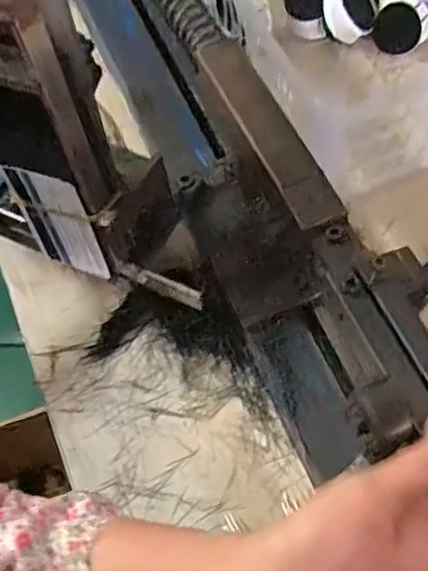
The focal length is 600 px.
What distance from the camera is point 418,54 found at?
0.620 meters

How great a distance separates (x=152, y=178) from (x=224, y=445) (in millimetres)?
198

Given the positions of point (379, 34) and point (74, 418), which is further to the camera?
point (379, 34)

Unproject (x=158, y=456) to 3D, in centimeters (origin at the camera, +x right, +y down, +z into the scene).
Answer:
(-4.1, 12.9, 44.5)

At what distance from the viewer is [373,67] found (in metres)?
0.630

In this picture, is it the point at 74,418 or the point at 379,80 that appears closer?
the point at 74,418

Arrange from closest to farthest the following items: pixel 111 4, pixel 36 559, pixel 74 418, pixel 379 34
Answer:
pixel 36 559 < pixel 74 418 < pixel 379 34 < pixel 111 4

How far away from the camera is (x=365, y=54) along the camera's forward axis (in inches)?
24.96

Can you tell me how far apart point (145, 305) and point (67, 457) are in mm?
136

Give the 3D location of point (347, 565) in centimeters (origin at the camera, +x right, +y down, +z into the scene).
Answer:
(5.5, 11.6, 23.3)

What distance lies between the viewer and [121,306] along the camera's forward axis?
0.513m

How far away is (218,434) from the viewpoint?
45.0cm

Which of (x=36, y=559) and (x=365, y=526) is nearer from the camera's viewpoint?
(x=365, y=526)

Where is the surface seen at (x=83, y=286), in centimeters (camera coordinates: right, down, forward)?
(-10.8, 0.3, 52.5)

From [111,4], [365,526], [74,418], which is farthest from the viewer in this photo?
[111,4]

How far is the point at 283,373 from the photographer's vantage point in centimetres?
44.1

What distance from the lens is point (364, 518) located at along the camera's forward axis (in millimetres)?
236

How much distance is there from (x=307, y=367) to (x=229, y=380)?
0.068 m

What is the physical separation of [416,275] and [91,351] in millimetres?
275

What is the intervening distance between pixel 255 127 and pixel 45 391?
0.834 ft

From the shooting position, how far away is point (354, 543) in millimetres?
234

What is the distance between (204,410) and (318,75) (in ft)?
1.224

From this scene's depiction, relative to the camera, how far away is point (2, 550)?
11.24 inches
